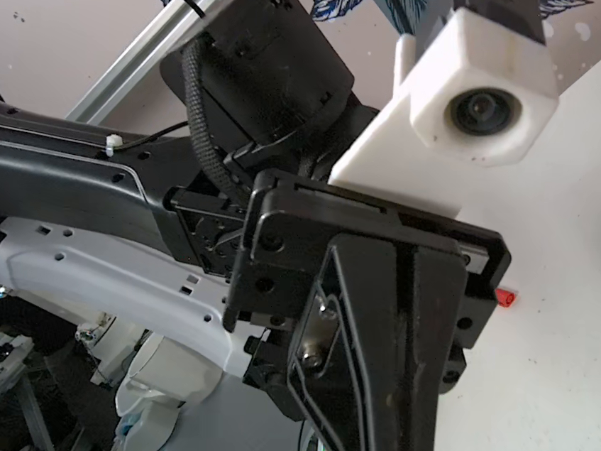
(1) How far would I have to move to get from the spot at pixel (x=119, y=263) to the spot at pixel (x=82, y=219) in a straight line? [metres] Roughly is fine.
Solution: 0.09
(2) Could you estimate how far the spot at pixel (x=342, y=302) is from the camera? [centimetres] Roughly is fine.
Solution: 15
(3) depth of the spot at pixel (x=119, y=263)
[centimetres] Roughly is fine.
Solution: 41
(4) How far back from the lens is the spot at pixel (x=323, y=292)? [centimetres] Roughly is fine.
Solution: 16
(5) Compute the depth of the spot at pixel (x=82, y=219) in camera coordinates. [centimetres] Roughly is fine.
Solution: 33
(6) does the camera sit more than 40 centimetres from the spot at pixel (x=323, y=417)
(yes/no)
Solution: no
